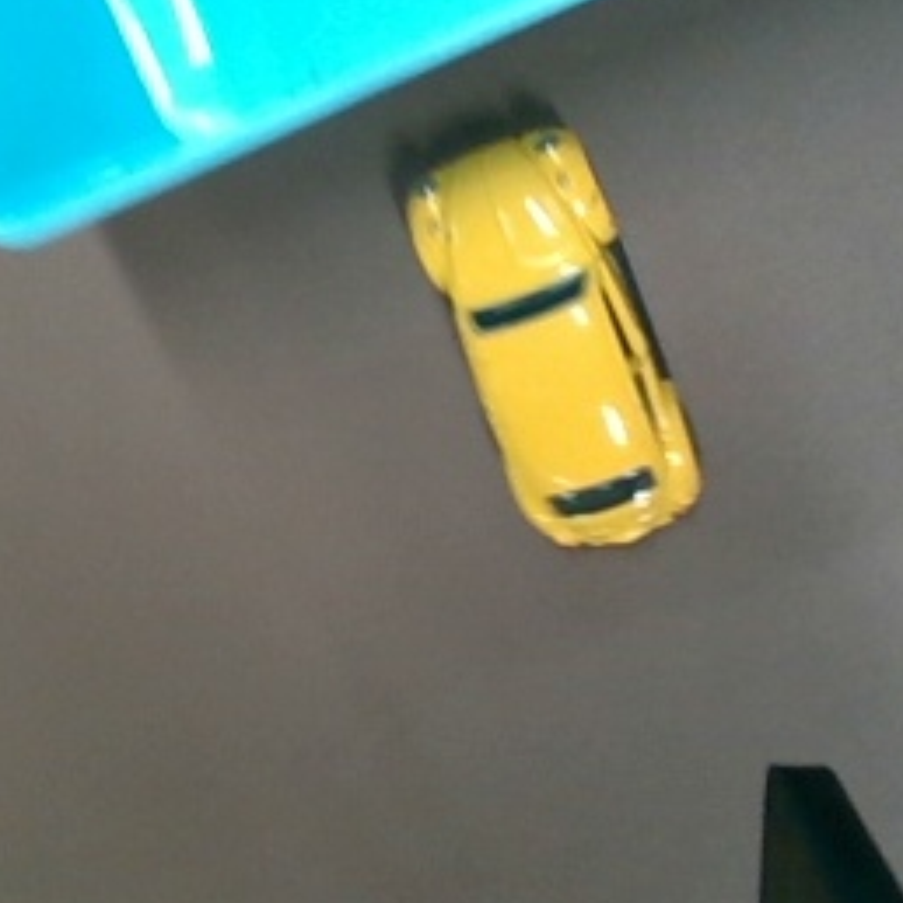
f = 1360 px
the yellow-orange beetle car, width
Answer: 44 mm
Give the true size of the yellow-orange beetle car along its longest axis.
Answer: 104 mm
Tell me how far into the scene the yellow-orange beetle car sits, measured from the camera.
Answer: 322 mm
